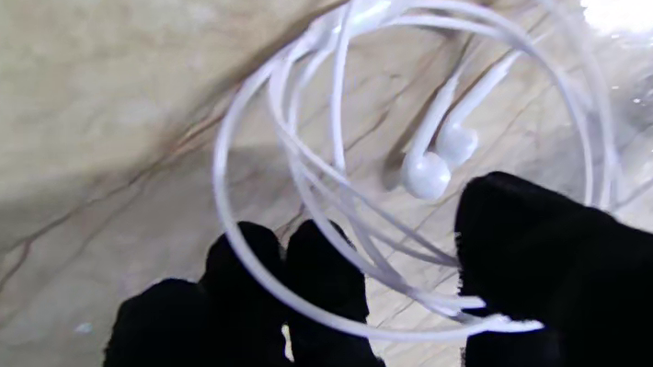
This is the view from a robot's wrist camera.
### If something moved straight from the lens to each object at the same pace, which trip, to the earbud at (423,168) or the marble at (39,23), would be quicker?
the marble

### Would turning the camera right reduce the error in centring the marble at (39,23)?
no

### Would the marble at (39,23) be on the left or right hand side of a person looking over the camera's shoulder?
left

